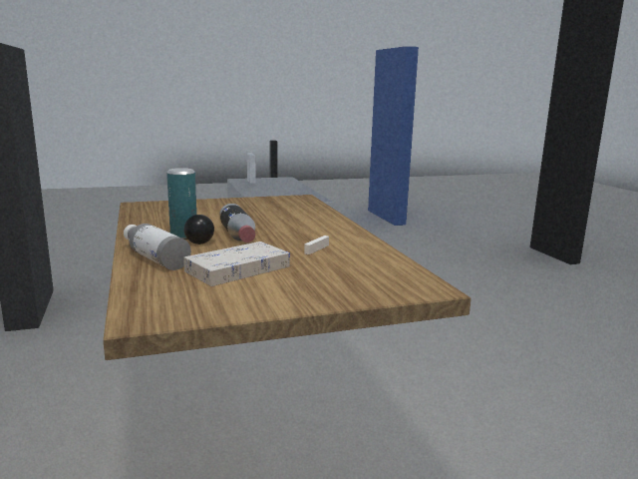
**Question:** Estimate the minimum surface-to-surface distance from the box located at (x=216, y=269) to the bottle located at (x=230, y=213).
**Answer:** Approx. 1.8 in

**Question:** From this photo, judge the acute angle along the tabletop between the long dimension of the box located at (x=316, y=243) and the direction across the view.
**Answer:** Approx. 59°

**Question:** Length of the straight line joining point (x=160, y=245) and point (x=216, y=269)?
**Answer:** Approx. 4.6 in

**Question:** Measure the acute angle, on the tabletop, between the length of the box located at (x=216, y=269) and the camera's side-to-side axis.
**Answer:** Approx. 41°

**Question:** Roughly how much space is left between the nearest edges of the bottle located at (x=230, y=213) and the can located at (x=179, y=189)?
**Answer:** Approx. 2.0 in

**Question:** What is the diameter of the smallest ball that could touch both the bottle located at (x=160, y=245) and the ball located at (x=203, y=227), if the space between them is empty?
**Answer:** Approx. 2.0 in

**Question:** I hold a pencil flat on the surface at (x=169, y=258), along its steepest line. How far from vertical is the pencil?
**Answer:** Approx. 0°

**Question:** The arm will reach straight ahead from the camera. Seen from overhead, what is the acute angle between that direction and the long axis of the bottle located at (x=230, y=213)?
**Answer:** Approx. 20°

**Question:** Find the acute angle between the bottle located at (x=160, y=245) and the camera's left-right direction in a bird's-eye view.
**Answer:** Approx. 47°

